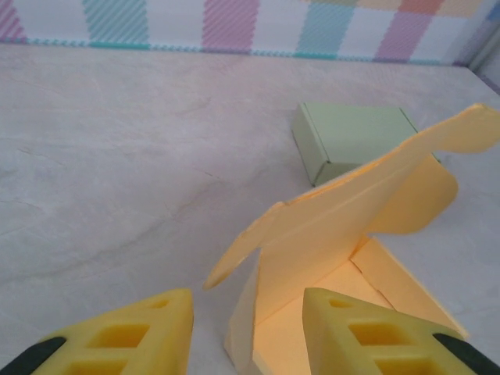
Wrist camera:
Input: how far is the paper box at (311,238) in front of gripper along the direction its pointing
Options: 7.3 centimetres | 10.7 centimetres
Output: 7.3 centimetres
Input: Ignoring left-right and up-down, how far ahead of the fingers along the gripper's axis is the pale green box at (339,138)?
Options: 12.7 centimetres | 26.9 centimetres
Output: 26.9 centimetres
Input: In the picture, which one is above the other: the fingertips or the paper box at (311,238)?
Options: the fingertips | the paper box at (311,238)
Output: the paper box at (311,238)
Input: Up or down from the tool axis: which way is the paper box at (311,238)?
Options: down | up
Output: down
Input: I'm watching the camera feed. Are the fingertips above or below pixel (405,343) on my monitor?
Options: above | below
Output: above
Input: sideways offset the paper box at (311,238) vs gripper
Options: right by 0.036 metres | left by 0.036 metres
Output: right by 0.036 metres
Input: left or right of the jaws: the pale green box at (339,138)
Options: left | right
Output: right
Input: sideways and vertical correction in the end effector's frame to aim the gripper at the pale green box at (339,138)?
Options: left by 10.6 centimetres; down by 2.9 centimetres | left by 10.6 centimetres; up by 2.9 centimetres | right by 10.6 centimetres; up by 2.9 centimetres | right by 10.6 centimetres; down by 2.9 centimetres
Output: right by 10.6 centimetres; down by 2.9 centimetres
